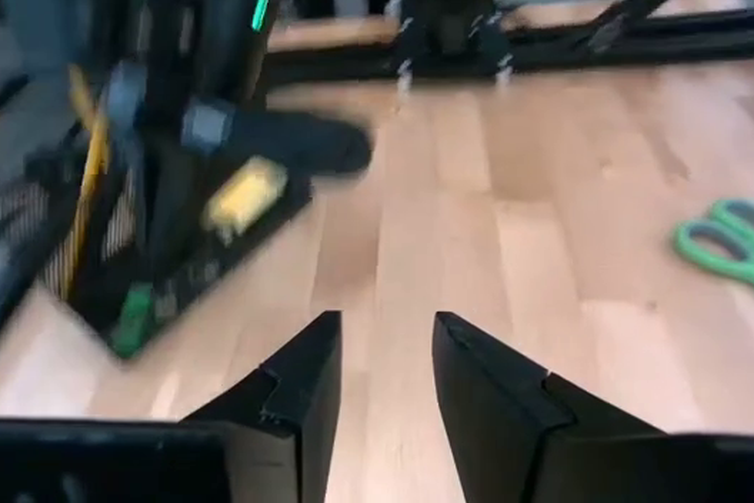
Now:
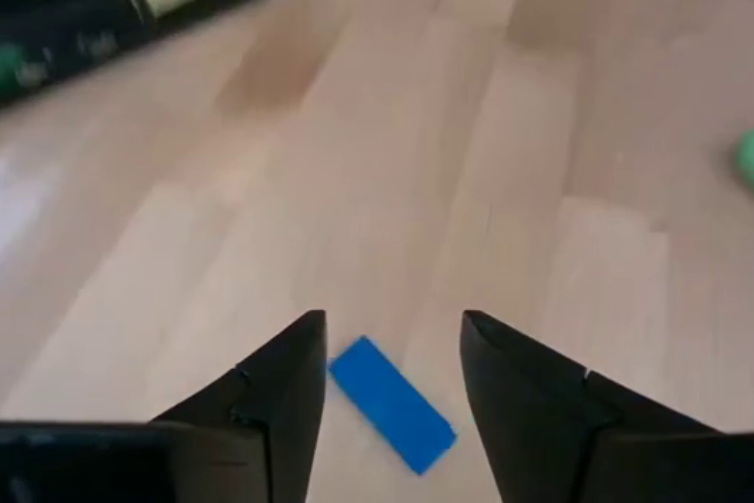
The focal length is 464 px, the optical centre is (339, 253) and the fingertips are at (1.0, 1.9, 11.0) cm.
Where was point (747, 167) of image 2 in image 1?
[687, 251]
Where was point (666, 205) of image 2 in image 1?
[649, 292]
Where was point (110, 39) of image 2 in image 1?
[214, 265]
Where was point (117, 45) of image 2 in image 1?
[220, 267]
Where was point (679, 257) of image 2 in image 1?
[675, 331]
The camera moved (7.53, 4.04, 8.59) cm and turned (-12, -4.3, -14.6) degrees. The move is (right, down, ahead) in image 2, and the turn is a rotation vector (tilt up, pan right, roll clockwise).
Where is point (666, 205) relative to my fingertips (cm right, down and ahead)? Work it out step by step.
Match in image 1: (649, 292)
Lens distortion: small
Corrected for the turn = (649, 292) rotated by (12, 4.3, 14.6) degrees = (688, 280)
Disparity in y = 280 - 205 = 75 px
Pixels from centre = 280 - 253 = 27 px
Depth = (focal length · move down - pixels from centre · move ahead) / disparity = (464 · 4.04 - 27 · 8.59) / 75 = (1874.56 - 231.93) / 75 = 1642.63 / 75 = 21.9 cm
Right of the camera ≈ 15.6 cm
Down from the camera ≈ -2.3 cm
From the fingertips = (right, down, depth) - fingertips = (15.6, -2.3, 21.9) - (1.0, 1.9, 11.0) = (14.6, -4.2, 10.9) cm
Between the fingers? no
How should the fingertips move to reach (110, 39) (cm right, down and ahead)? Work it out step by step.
Match in image 1: (214, 265)
Lens distortion: small
Corrected for the turn = (214, 265) rotated by (12, 4.3, 14.6) degrees = (261, 140)
Disparity in x = 261 - 110 = 151 px
Pixels from centre = 261 - 339 = -78 px
Depth = (focal length · move right - pixels from centre · move ahead) / disparity = (464 · 7.53 - (-78) · 8.59) / 151 = (3493.92 - (-670.02)) / 151 = 4163.94 / 151 = 27.6 cm
Right of the camera ≈ -13.7 cm
Down from the camera ≈ -12.8 cm
From the fingertips = (right, down, depth) - fingertips = (-13.7, -12.8, 27.6) - (1.0, 1.9, 11.0) = (-14.7, -14.7, 16.6) cm
Between the fingers? no
